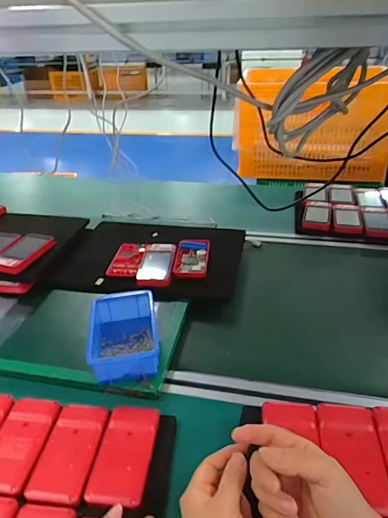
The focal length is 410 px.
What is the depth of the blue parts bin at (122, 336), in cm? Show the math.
Endpoints: (123, 292), (122, 381)
True span ~ 13.5 cm
Apparent span = sqrt((123 - 122)**2 + (381 - 292)**2) = 89 px
Distance from the camera = focal length * true span / apparent span = 410 * 13.5 / 89 = 62.2 cm
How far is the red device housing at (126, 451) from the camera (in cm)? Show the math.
Endpoints: (133, 407), (111, 505)
True span ~ 12.0 cm
Apparent span = sqrt((133 - 111)**2 + (505 - 407)**2) = 100 px
Distance from the camera = focal length * true span / apparent span = 410 * 12.0 / 100 = 49.2 cm
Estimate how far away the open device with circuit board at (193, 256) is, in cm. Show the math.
Endpoints: (191, 239), (191, 278)
True span ~ 7.8 cm
Apparent span = 278 - 239 = 39 px
Distance from the camera = focal length * true span / apparent span = 410 * 7.8 / 39 = 82.0 cm
